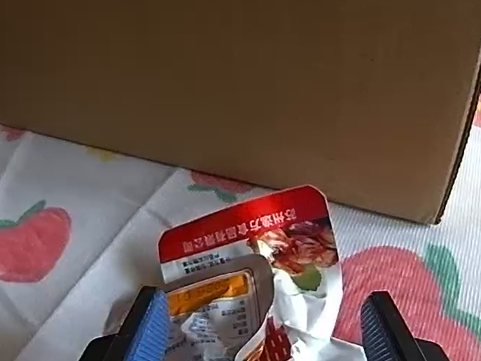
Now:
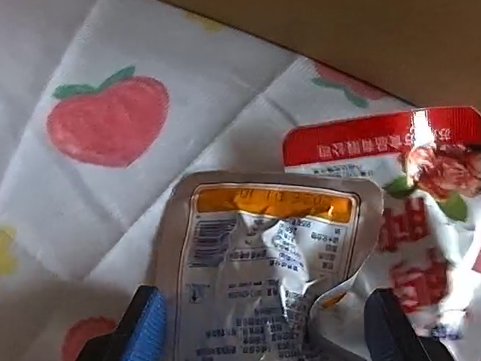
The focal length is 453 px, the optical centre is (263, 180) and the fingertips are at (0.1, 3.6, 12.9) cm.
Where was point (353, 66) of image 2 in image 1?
[223, 168]
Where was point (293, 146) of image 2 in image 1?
[166, 245]
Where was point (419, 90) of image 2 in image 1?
[279, 176]
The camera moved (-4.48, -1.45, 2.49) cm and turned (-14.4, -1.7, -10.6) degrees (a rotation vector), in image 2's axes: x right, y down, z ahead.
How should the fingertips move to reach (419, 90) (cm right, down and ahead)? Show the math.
In image 1: (279, 176)
Lens distortion: too large to triangulate
Estimated depth ≈ 17.0 cm
Right of the camera ≈ 6.2 cm
Down from the camera ≈ -3.6 cm
Offset = (right, down, depth) − fingertips = (6.2, -3.6, 17.0) − (0.1, 3.6, 12.9) = (6.1, -7.2, 4.1) cm
Between the fingers? no
